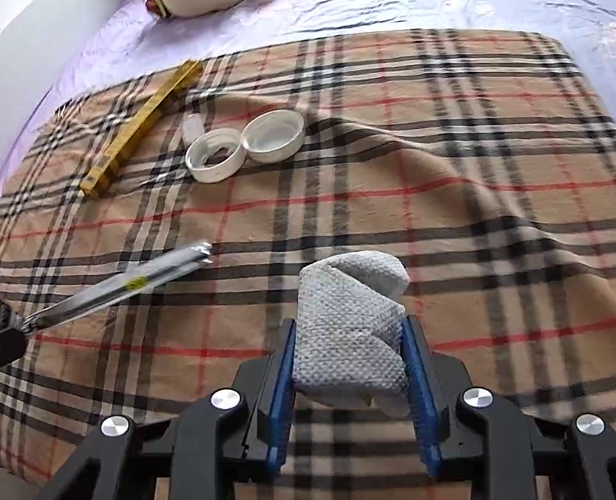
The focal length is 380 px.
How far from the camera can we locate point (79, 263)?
230mm

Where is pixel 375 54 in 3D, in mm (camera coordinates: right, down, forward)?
(53, -163, 281)

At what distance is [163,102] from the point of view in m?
0.29

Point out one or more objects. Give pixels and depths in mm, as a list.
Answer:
- crumpled grey tissue [352, 329]: 107 mm

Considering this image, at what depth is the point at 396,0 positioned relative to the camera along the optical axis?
2.725 feet

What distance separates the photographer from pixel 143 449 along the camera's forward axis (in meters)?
0.07

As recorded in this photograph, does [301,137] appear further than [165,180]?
No

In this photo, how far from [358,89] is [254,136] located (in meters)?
0.09

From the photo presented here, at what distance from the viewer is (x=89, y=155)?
0.984 feet

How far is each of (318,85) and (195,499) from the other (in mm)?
276

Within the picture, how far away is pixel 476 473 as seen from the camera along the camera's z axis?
0.201 ft

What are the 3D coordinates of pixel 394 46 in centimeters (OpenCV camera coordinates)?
(7.0, -17.3, 28.1)

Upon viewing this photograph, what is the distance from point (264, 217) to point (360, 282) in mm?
103

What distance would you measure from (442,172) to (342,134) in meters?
0.07

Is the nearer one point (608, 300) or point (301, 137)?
point (608, 300)

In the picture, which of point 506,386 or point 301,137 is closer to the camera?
point 506,386

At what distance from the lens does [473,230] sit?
0.18 meters

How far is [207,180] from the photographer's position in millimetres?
234
